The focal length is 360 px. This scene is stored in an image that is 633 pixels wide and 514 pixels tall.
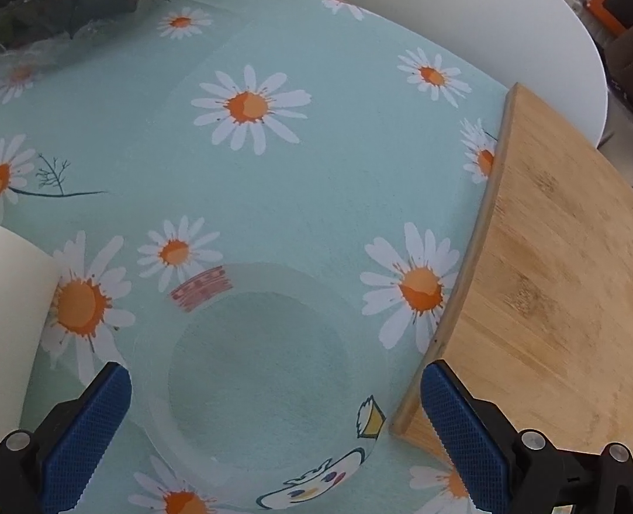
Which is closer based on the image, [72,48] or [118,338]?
[118,338]

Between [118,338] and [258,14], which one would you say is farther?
[258,14]

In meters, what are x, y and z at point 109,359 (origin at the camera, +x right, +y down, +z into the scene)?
(-0.089, 0.045, 0.133)

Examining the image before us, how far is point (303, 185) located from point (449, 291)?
89mm

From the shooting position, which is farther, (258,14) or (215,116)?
(258,14)

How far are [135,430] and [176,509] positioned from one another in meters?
0.040

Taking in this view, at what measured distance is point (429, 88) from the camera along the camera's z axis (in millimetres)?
216

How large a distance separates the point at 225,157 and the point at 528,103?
0.698 ft

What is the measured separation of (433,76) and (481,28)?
0.227 metres

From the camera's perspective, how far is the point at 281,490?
0.129 m

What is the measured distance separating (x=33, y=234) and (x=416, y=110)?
0.231 metres

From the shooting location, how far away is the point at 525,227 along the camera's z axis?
0.172 meters

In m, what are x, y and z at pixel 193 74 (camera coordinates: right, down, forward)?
(-0.071, -0.111, 0.189)

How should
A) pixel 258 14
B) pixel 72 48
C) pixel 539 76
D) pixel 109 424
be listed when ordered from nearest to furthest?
pixel 109 424, pixel 72 48, pixel 258 14, pixel 539 76

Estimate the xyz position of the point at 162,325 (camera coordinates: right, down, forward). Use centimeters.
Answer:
(-6.6, 3.0, 14.3)

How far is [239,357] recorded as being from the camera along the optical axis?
5.70 inches

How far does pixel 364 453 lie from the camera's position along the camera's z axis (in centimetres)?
14.0

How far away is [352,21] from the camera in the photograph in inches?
9.01

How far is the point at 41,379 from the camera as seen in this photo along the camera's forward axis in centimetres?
12.3

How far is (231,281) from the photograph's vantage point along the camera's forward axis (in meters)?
0.154

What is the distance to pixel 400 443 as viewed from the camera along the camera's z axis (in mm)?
144

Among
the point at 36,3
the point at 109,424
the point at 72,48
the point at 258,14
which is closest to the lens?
the point at 109,424

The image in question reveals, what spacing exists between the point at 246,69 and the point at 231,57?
0.016m
